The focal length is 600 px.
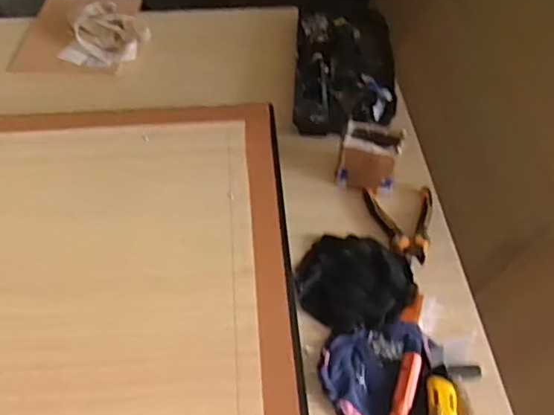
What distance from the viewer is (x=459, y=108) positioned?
1802 mm

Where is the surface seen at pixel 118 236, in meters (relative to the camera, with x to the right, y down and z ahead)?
(-0.221, 0.040, 0.834)

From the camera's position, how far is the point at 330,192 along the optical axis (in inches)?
36.26

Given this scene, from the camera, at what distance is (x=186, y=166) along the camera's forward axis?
89.9 centimetres

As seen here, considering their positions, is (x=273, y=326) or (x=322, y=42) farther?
(x=322, y=42)

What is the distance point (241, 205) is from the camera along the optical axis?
2.745 feet

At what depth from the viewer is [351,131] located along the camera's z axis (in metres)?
0.90

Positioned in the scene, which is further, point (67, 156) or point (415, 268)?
point (67, 156)

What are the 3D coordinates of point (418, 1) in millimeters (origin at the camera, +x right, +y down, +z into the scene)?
(462, -674, 1956)

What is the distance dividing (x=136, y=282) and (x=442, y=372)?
0.40 m

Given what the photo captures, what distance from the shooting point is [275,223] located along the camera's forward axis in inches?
32.11

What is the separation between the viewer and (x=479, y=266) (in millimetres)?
1640

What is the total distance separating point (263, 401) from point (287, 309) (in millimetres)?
118

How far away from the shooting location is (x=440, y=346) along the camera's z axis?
29.05 inches

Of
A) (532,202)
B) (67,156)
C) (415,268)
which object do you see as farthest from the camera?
(532,202)

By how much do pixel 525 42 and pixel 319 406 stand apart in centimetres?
129.0

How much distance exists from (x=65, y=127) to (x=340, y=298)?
1.711 feet

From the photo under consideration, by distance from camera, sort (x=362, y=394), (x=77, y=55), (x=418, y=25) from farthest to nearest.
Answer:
(x=418, y=25) > (x=77, y=55) > (x=362, y=394)

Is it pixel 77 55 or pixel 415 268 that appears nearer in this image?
pixel 415 268

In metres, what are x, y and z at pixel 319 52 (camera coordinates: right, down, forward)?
(0.078, -0.285, 1.098)

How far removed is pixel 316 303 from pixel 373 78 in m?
0.46

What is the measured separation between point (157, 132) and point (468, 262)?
1057 mm

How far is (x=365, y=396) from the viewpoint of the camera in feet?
2.31
